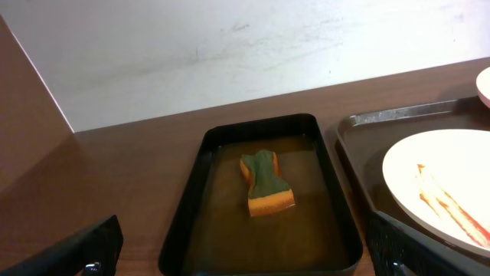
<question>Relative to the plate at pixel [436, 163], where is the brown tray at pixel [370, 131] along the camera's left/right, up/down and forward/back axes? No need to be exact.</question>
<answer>Left by 4 cm / up by 4 cm / forward by 9 cm.</answer>
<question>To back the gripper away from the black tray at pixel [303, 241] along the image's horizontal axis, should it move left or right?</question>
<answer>Left.</answer>
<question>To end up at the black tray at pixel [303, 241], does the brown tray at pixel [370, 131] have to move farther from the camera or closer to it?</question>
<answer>Closer.</answer>
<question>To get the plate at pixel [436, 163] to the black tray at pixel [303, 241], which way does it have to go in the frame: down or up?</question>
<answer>Down.</answer>
